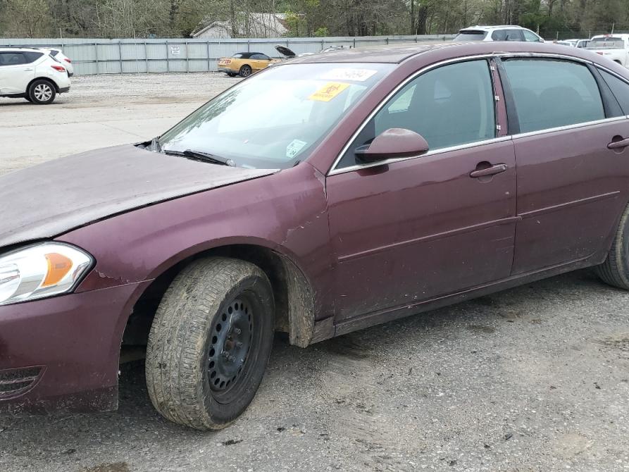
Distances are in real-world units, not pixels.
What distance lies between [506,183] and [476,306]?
99 centimetres

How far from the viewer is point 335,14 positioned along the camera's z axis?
45.8 metres

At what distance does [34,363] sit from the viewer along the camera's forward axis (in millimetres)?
2546

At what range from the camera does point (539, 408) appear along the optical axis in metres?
3.21

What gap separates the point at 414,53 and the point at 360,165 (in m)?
0.85

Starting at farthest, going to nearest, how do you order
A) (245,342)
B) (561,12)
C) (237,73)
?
(561,12) → (237,73) → (245,342)

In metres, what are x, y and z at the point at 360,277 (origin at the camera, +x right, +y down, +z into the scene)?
(0.21, 0.19, 3.35)

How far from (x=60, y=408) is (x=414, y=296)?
1746 mm

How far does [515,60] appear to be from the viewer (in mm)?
4096

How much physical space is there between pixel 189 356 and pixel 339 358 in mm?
1167

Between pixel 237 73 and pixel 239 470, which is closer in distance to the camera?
pixel 239 470

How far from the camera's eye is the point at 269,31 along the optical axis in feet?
162

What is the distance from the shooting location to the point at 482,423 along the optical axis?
308 cm

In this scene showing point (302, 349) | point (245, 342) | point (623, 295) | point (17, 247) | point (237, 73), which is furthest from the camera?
point (237, 73)

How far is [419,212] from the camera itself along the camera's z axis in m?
3.48

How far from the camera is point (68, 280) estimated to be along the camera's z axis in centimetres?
258

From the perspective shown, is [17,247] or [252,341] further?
[252,341]

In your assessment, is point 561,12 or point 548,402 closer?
point 548,402

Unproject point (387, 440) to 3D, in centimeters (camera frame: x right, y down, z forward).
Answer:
(29, 83, 295)

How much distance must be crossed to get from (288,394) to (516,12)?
175ft

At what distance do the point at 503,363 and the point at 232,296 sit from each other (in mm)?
1533

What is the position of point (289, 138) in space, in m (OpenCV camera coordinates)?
(-0.12, -0.47, 3.49)

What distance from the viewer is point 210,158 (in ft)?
11.5
